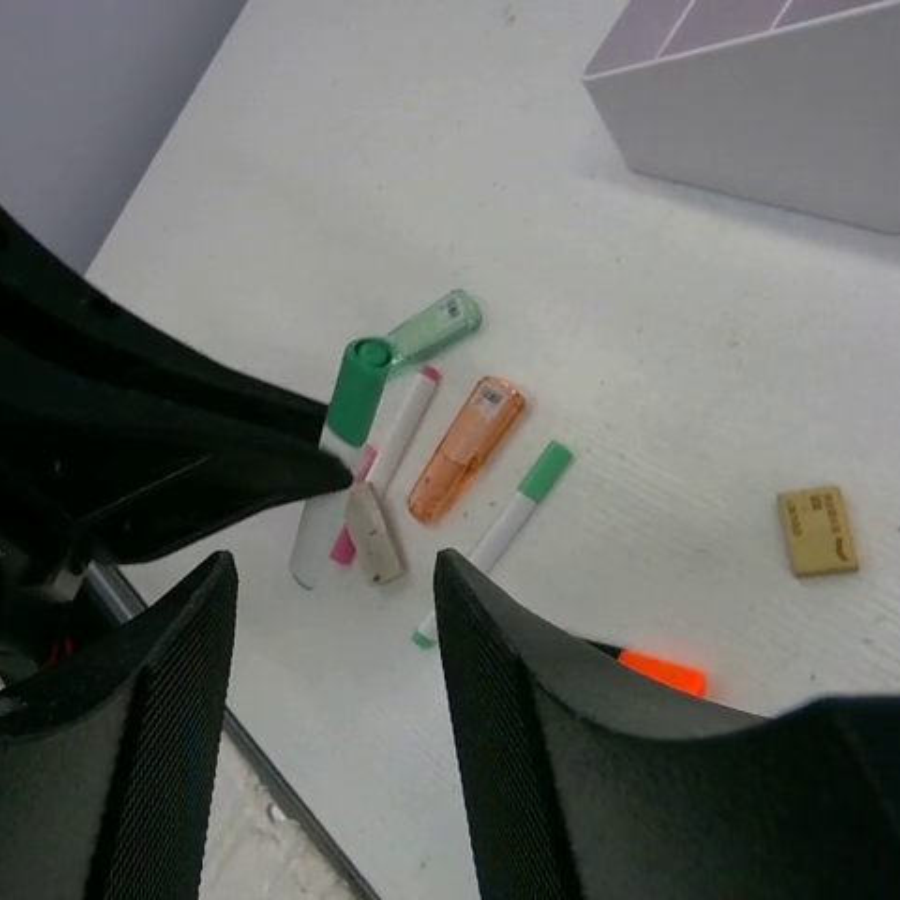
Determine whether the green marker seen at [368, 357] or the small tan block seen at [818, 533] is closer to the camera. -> the green marker
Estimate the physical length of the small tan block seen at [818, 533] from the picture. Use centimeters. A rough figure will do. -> 3 centimeters
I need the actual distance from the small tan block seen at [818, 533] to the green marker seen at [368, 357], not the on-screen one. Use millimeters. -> 211 millimeters
